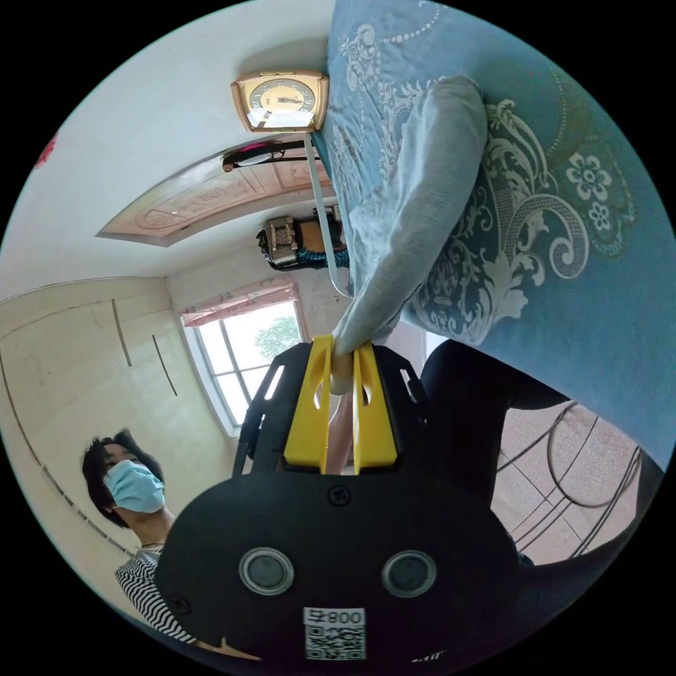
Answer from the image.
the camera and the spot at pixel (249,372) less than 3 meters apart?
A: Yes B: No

B: No

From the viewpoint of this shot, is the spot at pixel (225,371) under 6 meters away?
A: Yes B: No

A: Yes

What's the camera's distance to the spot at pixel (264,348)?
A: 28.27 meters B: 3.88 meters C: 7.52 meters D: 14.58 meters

B: 3.88 meters

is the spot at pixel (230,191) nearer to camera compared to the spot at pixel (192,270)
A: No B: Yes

B: Yes

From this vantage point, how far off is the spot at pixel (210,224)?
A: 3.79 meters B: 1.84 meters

B: 1.84 meters

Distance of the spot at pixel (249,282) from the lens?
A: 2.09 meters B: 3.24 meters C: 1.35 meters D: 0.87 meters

B: 3.24 meters

